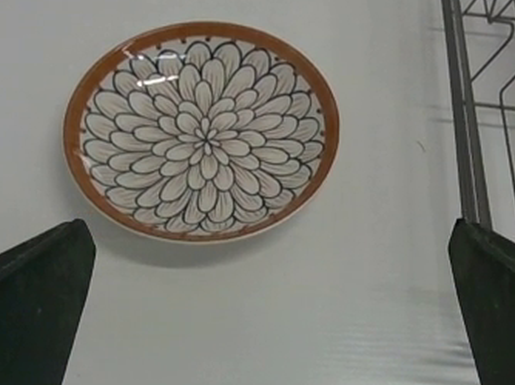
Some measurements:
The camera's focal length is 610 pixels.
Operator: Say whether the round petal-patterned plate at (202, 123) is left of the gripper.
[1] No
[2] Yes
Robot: 2
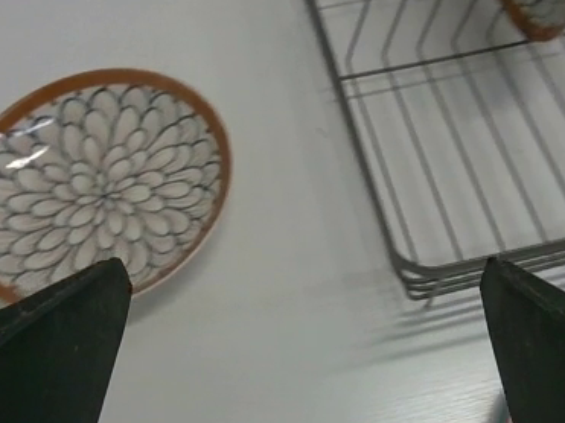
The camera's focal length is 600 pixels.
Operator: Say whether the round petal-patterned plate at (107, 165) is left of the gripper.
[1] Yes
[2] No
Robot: 1
